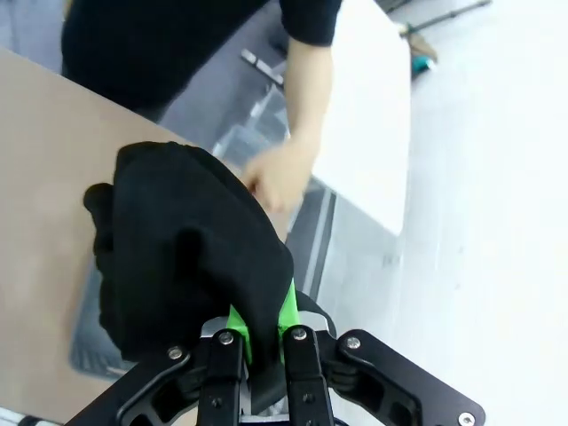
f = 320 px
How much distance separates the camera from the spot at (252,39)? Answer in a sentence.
The camera's distance to the spot at (252,39) comes out to 1916 millimeters.

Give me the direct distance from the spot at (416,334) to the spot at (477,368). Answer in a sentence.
distance from the spot at (416,334) to the spot at (477,368) is roughly 349 millimeters

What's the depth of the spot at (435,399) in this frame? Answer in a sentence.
Looking through the camera, the spot at (435,399) is about 70 millimeters away.

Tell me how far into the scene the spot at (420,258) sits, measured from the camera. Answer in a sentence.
The distance from the camera to the spot at (420,258) is 1514 millimeters.

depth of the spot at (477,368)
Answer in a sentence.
From where the picture was taken, the spot at (477,368) is about 1093 millimeters away.

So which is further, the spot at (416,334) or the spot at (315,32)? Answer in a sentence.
Comparing the spot at (315,32) and the spot at (416,334), the more distant object is the spot at (416,334).

